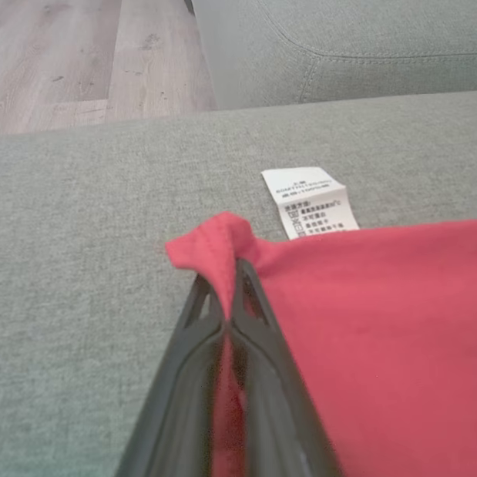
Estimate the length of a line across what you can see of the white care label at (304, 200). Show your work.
Physical span ~ 3.0 cm
Opposite edges: (276, 205), (347, 194)
Span in pixels = sqrt((347 - 276)**2 + (205 - 194)**2) = 72 px
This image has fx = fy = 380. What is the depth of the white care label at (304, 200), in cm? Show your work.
Depth = focal length * physical span / span in pixels = 380 * 3.0 / 72 = 15.8 cm
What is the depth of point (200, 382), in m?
0.069
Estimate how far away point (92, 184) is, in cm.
16.9
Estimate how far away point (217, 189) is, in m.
0.162
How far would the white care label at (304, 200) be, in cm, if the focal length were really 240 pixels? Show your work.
Depth = focal length * physical span / span in pixels = 240 * 3.0 / 72 = 10.0 cm
